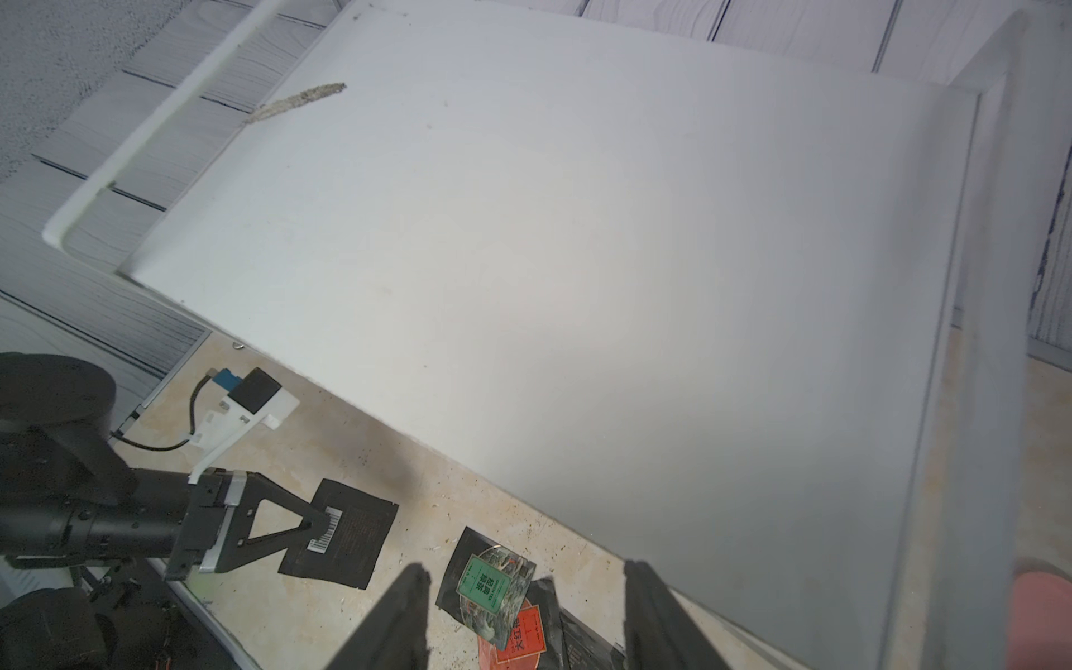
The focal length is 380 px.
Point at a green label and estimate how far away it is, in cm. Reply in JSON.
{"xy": [482, 584], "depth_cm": 39.4}
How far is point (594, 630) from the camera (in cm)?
37.6
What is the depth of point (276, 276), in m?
0.14
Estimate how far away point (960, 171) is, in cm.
12.6
